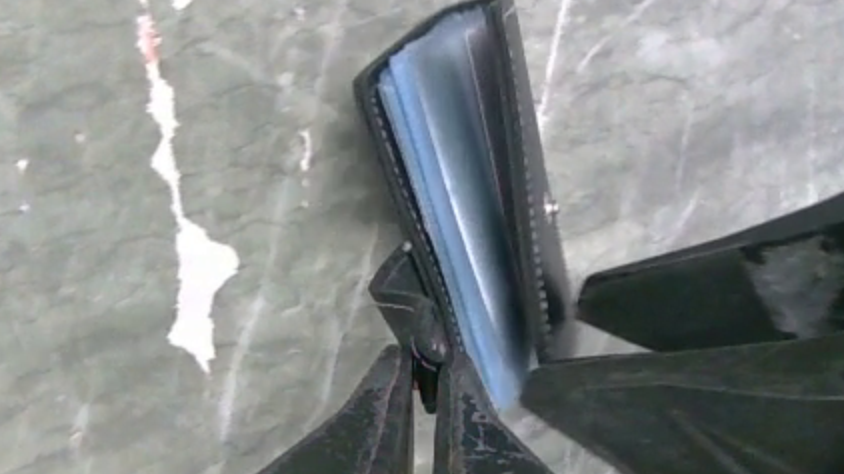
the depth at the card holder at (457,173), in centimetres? approx. 18.8 cm
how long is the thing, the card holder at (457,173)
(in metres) approx. 0.095 m
